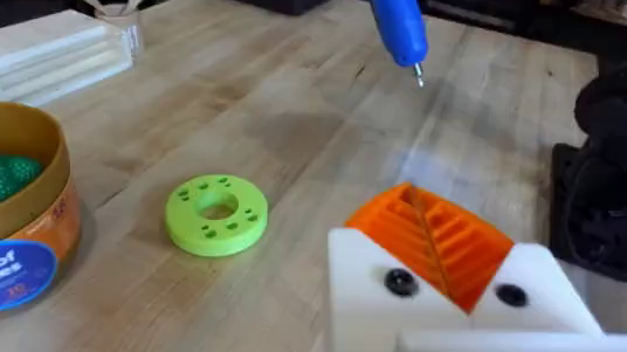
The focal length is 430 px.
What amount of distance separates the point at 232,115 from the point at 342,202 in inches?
7.65

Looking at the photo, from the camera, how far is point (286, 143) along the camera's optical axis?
485 mm

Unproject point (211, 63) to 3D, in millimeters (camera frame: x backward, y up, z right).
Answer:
(-626, 165, -151)

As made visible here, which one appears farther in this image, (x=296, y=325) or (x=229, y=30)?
(x=229, y=30)

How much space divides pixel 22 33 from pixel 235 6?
1.307ft

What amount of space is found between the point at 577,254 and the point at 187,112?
0.435 metres

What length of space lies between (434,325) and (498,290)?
0.081 feet

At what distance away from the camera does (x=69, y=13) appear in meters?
0.596

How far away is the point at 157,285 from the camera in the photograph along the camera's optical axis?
1.053 ft

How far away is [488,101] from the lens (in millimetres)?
617

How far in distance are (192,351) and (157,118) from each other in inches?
12.00

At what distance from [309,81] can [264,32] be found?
0.630ft

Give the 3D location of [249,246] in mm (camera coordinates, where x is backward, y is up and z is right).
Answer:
(-354, -59, -53)

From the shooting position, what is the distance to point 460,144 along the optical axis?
1.700 ft

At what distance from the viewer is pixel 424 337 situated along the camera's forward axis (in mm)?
86

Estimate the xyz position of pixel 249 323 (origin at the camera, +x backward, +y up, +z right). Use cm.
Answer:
(-30.5, -10.6, -4.6)

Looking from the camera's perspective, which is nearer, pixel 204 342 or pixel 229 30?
pixel 204 342

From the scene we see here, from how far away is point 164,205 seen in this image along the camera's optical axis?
1.279 feet

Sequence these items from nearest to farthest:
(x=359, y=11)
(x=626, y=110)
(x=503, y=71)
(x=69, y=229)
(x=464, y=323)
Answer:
(x=464, y=323)
(x=69, y=229)
(x=626, y=110)
(x=503, y=71)
(x=359, y=11)

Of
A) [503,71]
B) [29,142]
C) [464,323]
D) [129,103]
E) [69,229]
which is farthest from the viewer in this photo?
[503,71]

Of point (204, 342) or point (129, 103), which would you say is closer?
point (204, 342)

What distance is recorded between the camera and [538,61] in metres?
0.752

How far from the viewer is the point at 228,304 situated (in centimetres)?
31.4
